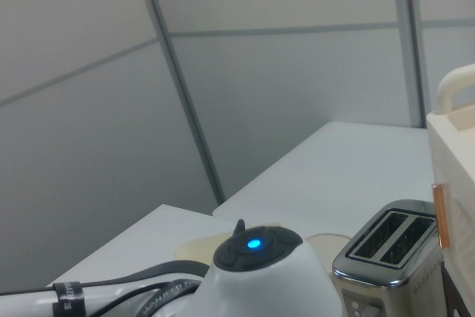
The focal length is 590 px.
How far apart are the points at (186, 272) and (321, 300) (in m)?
0.145
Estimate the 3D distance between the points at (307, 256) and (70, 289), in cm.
21.7
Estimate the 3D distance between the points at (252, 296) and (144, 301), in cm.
13.0
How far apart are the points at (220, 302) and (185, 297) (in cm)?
7.0
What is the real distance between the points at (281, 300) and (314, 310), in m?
0.031
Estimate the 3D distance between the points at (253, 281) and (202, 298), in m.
0.047
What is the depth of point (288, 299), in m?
0.447
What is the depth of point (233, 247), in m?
0.466
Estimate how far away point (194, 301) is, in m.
0.460
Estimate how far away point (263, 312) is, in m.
0.446
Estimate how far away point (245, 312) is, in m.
0.444
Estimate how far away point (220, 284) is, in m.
0.445
